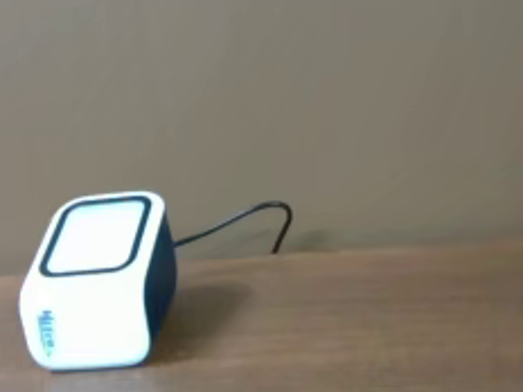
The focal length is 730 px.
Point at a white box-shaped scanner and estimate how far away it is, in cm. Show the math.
Position in the image: (98, 291)
Opposite edges: (25, 280), (174, 280)
Size in the image = 174 - 25 = 149 px
True size ≈ 10.1 cm
Distance = focal length * true size / size in the image = 730 * 10.1 / 149 = 49.5 cm
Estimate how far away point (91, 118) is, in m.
0.629
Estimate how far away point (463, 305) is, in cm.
52.5
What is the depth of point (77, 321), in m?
0.492
